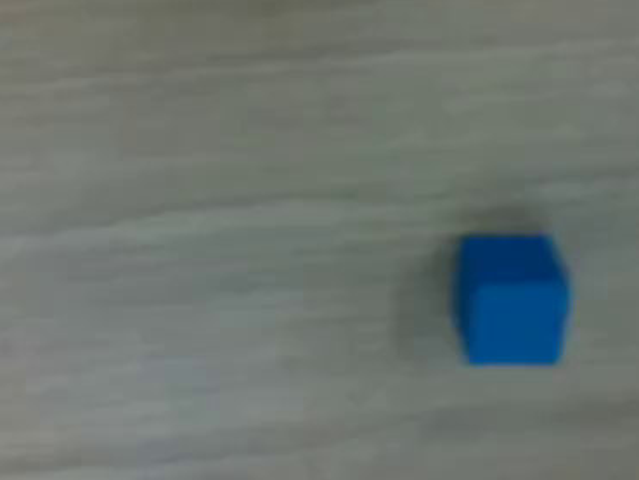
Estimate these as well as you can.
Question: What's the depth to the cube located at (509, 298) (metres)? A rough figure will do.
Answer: 0.27 m

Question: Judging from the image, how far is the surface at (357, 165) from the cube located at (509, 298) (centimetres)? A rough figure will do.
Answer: 5 cm

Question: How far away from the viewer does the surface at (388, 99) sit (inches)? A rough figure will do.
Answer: 10 in

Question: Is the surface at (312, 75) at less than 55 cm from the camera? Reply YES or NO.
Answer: YES

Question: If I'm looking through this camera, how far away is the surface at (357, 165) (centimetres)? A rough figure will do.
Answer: 28 cm

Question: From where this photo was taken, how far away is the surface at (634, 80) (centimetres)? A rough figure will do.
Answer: 27 cm

